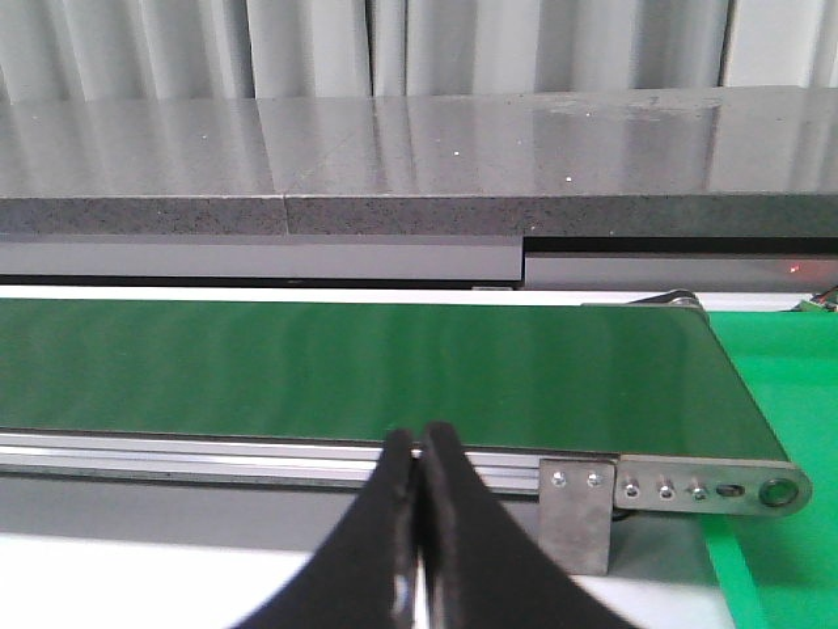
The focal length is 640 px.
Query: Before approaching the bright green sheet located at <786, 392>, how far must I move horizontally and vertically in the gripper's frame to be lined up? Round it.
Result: right 10 inches, then down 6 inches
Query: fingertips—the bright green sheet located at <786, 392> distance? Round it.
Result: 16 inches
